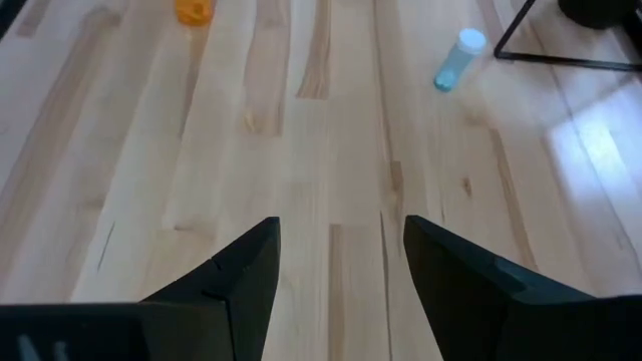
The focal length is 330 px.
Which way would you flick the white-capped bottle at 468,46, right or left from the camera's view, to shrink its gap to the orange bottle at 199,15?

Left

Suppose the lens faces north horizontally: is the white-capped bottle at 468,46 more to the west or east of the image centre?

East

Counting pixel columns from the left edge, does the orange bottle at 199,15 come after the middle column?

No

